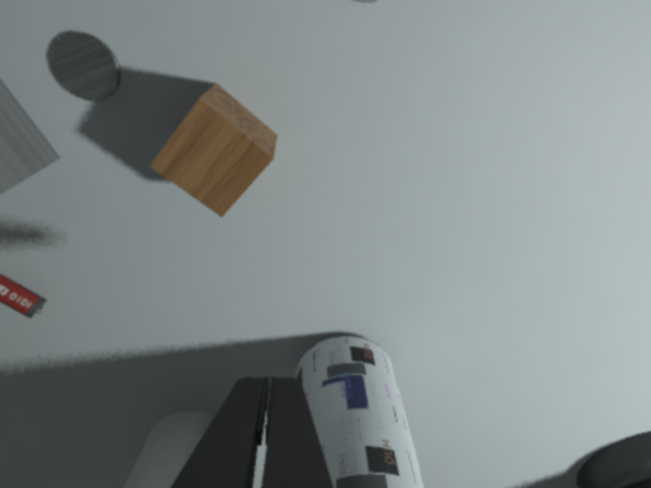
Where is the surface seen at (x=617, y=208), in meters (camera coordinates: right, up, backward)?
(0.133, 0.016, -0.180)

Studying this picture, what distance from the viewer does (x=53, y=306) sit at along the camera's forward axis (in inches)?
7.49

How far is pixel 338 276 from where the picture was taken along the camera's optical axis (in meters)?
0.191

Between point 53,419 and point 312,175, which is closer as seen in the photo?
point 312,175

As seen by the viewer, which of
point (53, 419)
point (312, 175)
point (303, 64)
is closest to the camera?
point (303, 64)

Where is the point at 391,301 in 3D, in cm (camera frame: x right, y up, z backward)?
(3.3, -3.0, -20.1)

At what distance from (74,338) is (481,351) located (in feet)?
0.722

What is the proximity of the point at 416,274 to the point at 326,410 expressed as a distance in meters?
0.076

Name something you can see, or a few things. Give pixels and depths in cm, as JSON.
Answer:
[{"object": "block", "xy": [217, 151], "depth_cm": 12.6}, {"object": "coin", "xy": [85, 67], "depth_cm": 13.5}, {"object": "can", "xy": [363, 431], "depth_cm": 16.0}]

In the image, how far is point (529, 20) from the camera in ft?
0.453

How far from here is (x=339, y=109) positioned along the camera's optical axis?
0.491 ft

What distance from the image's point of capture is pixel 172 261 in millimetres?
181

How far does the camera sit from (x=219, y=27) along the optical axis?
13.3 cm

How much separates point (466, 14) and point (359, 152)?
6.1 centimetres

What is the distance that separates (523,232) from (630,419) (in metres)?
0.181

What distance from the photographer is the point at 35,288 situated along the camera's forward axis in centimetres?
18.4

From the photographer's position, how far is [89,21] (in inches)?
5.10
